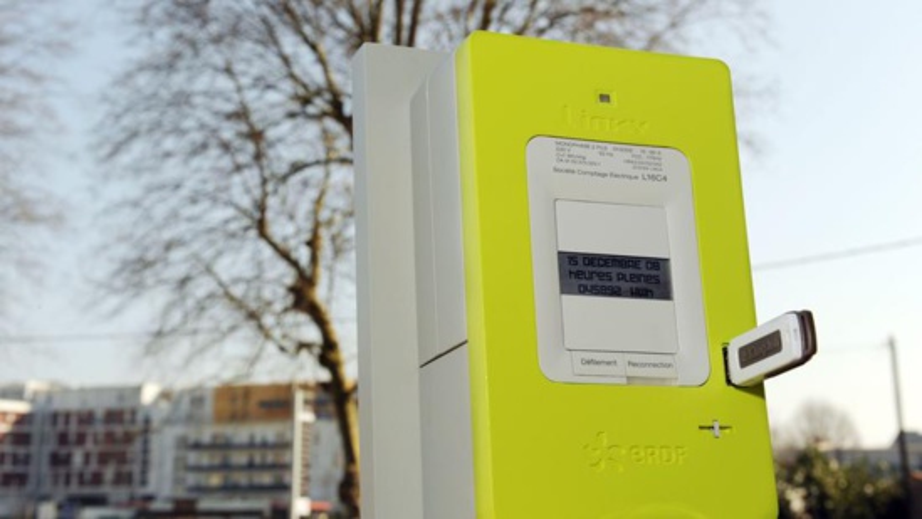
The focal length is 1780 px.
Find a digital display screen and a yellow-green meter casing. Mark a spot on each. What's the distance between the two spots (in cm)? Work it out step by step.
Digital display screen: at (615, 276), depth ≈ 71.8 cm
Yellow-green meter casing: at (499, 293), depth ≈ 70.8 cm
Difference across the image ≈ 4.7 cm
Depth difference = 71.8 - 70.8 = 1.0 cm
Straight-line distance = √(difference across the image² + depth difference²) = √(4.7² + 1.0²) = 4.8 cm
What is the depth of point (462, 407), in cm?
71.2
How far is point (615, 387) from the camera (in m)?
0.711
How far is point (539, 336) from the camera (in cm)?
70.9
